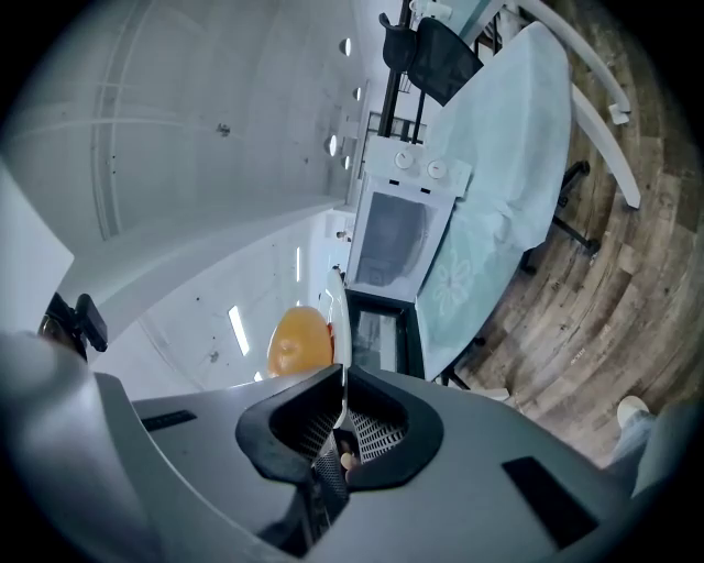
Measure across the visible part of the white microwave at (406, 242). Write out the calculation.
Real span ≈ 23.1 cm
Opposite edges: (354, 231), (436, 249)
Span in pixels = √((436 − 354)² + (249 − 231)²) = 84 px
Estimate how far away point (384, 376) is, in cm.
8.8
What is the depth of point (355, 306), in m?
0.486
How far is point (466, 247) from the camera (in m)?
0.308
